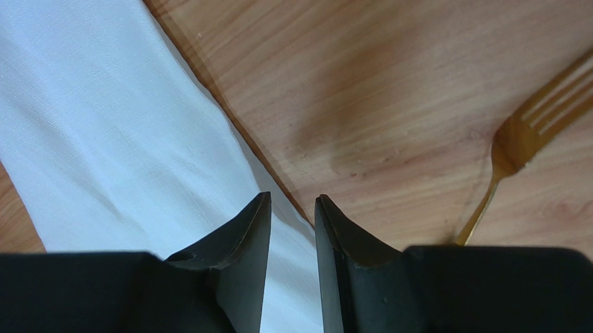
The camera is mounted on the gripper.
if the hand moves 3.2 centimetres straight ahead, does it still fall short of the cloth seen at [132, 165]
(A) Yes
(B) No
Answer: (A)
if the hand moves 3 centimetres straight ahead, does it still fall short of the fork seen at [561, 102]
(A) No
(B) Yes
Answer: (A)
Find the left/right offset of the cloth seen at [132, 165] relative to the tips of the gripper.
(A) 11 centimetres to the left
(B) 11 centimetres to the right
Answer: (A)
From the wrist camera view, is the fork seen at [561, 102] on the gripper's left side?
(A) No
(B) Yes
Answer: (A)
